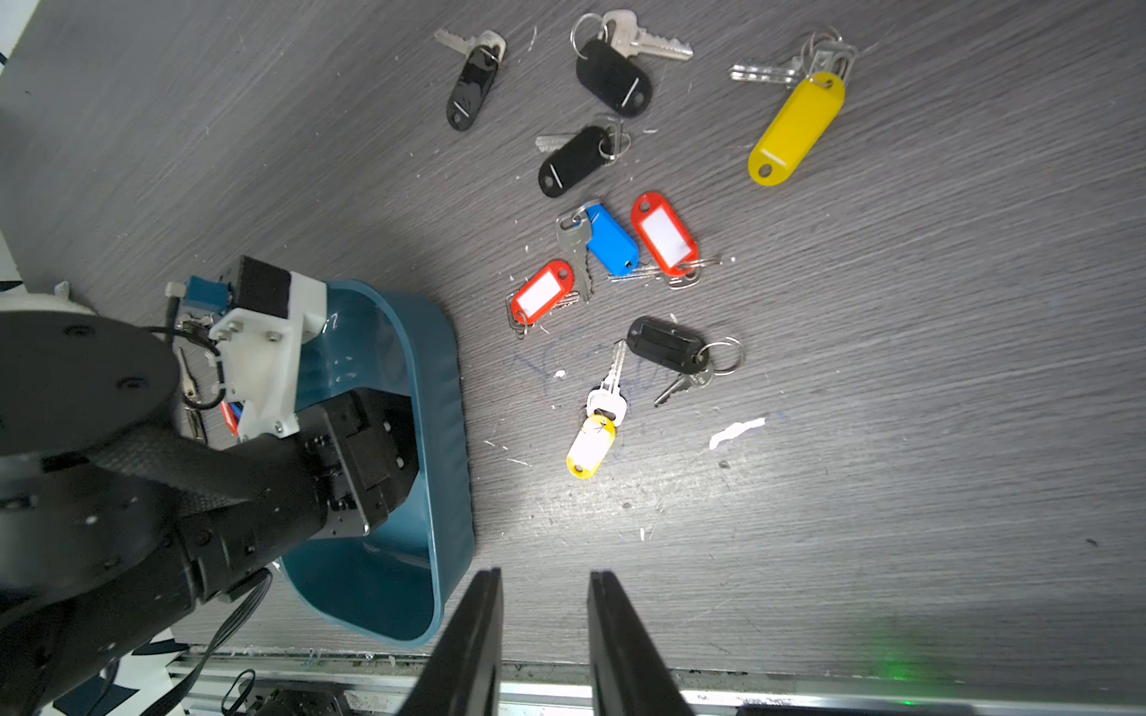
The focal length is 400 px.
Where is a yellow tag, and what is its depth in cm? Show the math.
Pixel: (809, 110)
Opposite edges: (777, 114), (814, 142)
Size in the image = sqrt((814 - 777)**2 + (142 - 114)**2) = 46 px
True size ~ 2.2 cm
Depth = focal length * true size / size in the image = 400 * 2.2 / 46 = 19.1 cm
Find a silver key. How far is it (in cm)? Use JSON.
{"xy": [630, 38], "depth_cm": 22.1}
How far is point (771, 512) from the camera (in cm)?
23.9
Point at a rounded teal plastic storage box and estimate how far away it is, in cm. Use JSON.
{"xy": [379, 580], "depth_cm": 34.6}
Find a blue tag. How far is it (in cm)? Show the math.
Pixel: (610, 244)
Opposite edges: (590, 222), (634, 269)
Size in the image = sqrt((634 - 590)**2 + (269 - 222)**2) = 64 px
True size ~ 3.7 cm
Depth = focal length * true size / size in the image = 400 * 3.7 / 64 = 23.1 cm
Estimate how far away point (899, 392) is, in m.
0.203
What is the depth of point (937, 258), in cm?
18.8
